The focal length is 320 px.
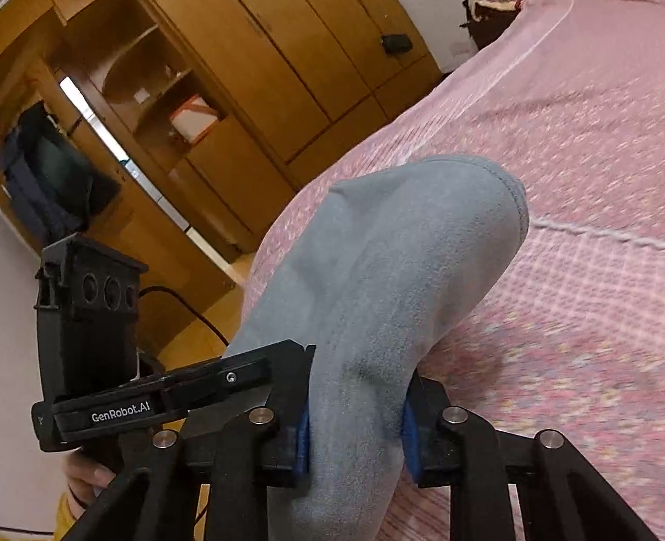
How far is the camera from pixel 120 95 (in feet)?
4.712

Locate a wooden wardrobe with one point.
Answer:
[254, 50]

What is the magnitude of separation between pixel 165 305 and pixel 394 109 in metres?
2.005

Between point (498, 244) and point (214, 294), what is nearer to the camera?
point (498, 244)

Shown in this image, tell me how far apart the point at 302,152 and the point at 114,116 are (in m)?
1.233

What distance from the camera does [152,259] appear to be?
166.5 centimetres

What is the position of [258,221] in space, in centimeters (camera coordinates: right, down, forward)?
(-44.6, -29.2, 188.8)

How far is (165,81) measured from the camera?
60.63 inches

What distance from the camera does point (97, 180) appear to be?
1.325 metres

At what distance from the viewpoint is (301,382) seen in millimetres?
94

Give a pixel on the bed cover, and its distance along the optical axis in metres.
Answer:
(621, 181), 0.153 metres

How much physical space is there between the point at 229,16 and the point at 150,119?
75.6cm

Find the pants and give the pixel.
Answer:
(401, 260)

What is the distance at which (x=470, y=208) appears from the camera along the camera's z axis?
0.099m

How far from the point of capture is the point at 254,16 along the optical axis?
1388 mm

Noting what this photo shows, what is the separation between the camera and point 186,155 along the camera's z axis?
156.3 centimetres

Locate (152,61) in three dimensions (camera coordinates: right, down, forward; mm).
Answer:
(-1140, -1274, 1447)

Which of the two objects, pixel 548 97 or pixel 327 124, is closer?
pixel 548 97

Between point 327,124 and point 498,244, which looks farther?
point 327,124

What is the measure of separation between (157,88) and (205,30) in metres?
0.492
